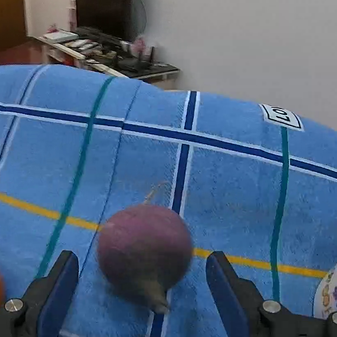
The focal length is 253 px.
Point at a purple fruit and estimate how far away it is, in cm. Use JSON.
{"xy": [144, 256], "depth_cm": 12.2}
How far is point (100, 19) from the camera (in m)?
1.501
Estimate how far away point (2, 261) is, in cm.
15.2
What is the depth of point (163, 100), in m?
0.206
